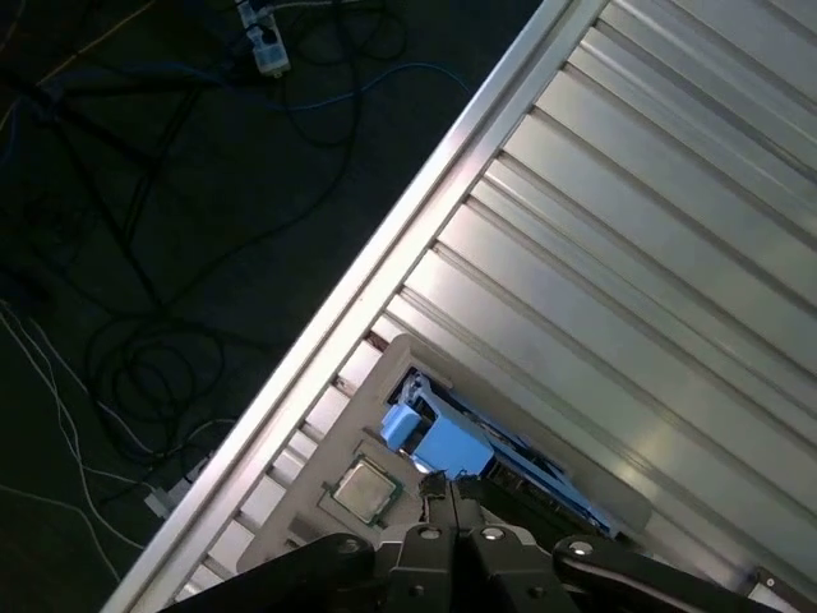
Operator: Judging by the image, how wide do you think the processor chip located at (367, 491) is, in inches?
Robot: 1.4in
